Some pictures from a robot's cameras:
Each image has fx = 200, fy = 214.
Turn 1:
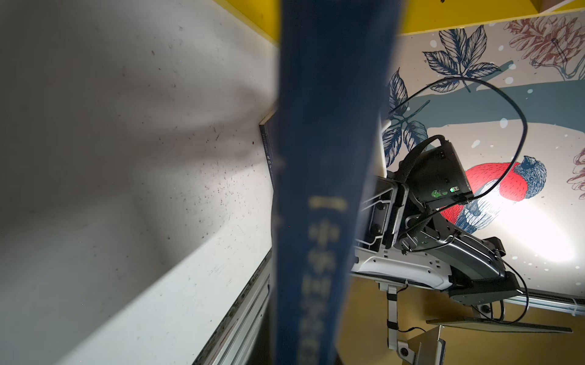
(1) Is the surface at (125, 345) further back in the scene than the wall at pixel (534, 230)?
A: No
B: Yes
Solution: A
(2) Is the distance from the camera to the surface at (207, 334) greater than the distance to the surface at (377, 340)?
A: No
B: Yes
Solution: A
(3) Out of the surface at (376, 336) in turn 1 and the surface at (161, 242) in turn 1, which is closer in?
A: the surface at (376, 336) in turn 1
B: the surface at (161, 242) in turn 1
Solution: B
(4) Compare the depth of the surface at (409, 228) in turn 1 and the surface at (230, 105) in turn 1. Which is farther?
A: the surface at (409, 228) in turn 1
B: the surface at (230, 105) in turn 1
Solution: A
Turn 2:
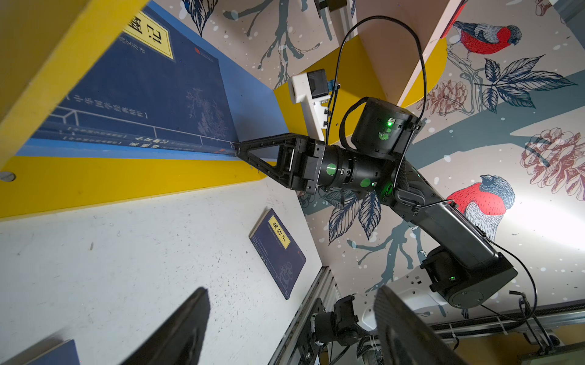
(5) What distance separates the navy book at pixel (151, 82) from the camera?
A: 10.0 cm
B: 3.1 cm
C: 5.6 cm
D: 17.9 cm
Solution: D
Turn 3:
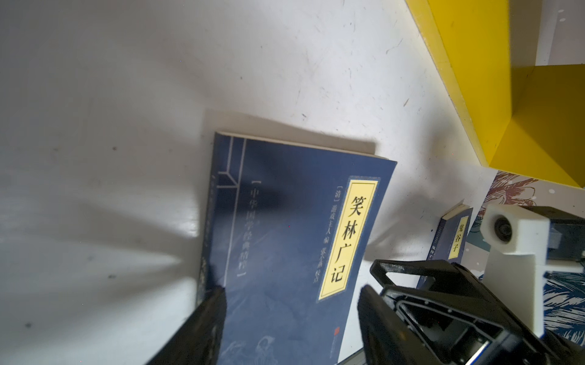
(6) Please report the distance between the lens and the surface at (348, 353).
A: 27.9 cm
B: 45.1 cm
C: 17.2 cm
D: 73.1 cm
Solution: A
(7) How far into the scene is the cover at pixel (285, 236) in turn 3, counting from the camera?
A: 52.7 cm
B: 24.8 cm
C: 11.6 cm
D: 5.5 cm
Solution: C
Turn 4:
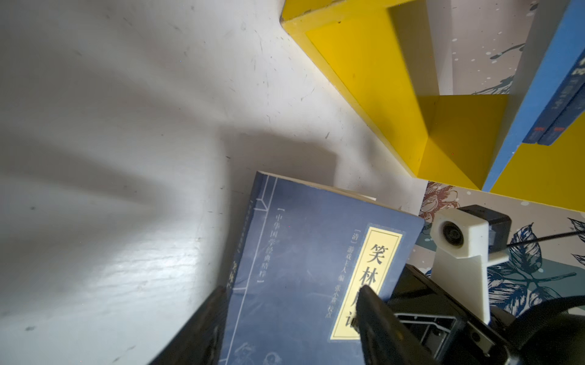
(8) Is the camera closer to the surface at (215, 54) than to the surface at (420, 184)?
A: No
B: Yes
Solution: B
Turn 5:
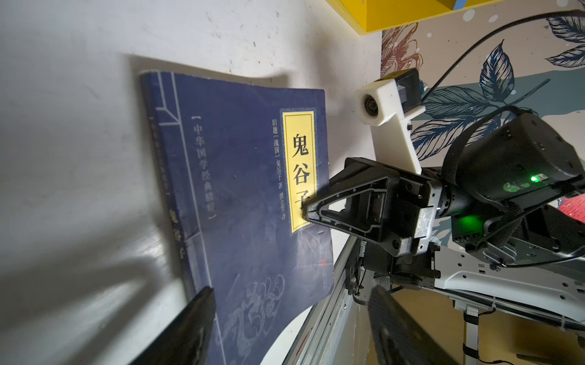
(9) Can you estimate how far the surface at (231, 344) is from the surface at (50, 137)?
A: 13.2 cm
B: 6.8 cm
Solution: A
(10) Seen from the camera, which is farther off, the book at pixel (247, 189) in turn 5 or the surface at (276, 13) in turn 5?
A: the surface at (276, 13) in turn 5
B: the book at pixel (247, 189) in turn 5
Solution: A
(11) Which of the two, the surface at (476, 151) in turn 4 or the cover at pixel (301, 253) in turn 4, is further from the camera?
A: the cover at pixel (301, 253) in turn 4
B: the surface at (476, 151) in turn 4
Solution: B
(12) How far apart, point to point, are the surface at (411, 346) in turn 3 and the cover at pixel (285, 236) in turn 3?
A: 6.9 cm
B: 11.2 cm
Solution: A
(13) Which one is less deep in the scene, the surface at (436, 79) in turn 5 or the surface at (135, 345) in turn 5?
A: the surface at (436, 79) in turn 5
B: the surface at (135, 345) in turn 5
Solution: B
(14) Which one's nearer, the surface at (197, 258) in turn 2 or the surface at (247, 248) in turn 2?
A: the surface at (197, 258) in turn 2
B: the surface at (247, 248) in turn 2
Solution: A
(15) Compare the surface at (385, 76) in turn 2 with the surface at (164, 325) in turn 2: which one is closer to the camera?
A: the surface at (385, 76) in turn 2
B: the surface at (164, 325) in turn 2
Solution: B
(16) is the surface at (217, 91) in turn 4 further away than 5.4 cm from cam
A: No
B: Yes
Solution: B
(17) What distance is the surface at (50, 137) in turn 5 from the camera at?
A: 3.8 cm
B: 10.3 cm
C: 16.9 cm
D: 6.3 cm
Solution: D
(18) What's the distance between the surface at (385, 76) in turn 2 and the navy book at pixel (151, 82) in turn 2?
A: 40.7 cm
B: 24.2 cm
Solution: A
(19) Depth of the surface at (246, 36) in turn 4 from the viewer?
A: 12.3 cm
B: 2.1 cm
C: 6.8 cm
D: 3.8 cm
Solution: A
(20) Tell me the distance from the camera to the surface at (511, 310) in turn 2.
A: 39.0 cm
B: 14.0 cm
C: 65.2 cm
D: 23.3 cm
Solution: C
